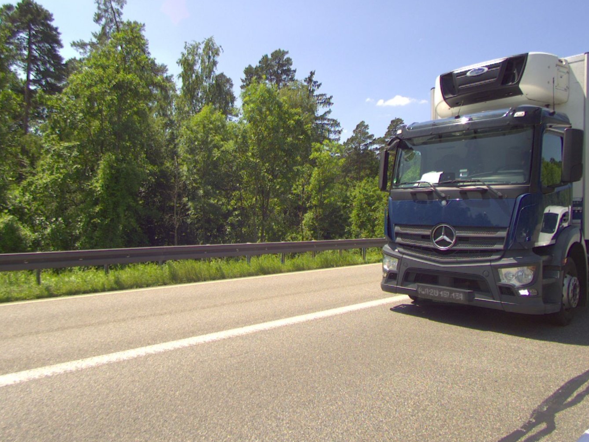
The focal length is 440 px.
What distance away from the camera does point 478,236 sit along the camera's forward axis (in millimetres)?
6227

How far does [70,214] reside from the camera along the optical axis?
77.8 ft

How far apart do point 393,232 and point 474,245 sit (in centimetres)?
128

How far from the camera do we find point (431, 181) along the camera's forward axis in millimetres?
6808

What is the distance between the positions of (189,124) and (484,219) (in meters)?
21.7

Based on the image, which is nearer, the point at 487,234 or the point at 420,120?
the point at 487,234

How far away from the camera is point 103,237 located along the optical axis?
60.1ft

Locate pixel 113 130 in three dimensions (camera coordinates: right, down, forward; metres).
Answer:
(-8.06, -3.85, 18.66)

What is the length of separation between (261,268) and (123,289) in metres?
4.02

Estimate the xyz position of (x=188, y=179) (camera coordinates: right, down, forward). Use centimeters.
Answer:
(-627, -236, 2526)

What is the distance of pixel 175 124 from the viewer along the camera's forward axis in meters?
31.0

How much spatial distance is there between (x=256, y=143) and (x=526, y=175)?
18831 mm

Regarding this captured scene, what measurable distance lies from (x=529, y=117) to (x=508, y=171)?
728mm

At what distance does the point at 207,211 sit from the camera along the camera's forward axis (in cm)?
2524

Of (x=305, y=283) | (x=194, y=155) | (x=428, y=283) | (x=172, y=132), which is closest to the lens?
(x=428, y=283)

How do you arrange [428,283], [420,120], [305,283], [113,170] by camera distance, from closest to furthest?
1. [428,283]
2. [420,120]
3. [305,283]
4. [113,170]

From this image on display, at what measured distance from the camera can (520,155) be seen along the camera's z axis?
691 centimetres

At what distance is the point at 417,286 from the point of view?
6870 mm

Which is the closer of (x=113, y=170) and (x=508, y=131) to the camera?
(x=508, y=131)

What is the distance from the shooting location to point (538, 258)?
5.94 meters

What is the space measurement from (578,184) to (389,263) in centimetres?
306

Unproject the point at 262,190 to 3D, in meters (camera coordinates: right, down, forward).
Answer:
(-2.14, -1.88, 27.98)

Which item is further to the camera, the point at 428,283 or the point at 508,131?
the point at 508,131
